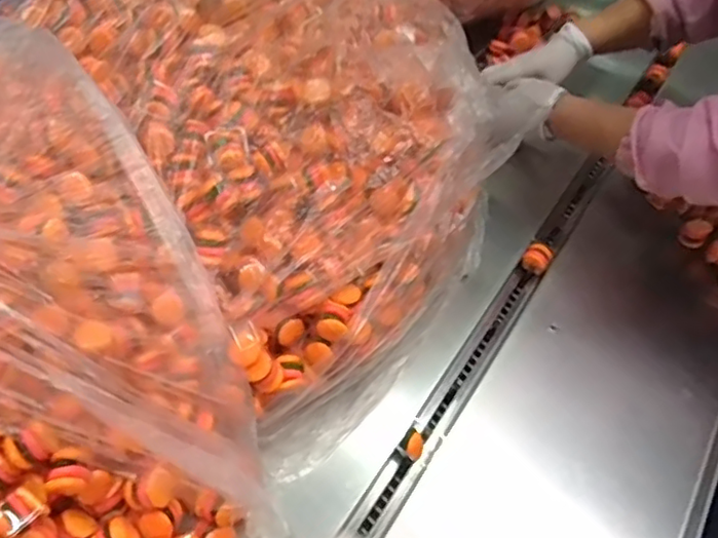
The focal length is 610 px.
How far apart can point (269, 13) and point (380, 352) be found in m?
0.41

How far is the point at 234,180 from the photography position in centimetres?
58.1

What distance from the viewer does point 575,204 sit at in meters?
0.86

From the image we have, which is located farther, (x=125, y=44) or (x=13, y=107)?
(x=125, y=44)

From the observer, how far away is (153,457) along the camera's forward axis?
0.44m

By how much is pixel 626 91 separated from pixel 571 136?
348 millimetres

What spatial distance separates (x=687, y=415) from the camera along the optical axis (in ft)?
2.26

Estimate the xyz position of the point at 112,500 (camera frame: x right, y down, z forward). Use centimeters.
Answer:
(-19.8, 18.6, 46.8)

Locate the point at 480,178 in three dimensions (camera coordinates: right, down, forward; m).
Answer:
(0.123, -0.093, 0.642)

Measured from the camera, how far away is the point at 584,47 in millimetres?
891

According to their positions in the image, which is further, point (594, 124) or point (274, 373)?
point (594, 124)

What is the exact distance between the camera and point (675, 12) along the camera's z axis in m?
0.89

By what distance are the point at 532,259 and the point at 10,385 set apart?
23.49 inches

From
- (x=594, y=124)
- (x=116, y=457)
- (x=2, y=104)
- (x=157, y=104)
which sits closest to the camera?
(x=116, y=457)

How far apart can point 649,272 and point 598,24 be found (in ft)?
1.46

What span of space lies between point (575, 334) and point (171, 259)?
18.33 inches

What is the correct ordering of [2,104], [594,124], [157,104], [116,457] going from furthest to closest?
[594,124]
[157,104]
[2,104]
[116,457]

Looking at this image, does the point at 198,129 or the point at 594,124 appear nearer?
the point at 198,129

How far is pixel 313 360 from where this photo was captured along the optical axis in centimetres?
56.0

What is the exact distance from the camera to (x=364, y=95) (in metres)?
0.60

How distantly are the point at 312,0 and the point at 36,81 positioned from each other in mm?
342

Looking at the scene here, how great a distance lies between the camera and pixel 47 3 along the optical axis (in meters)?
0.65

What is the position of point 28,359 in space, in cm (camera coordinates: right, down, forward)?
(-23.4, 6.4, 41.0)
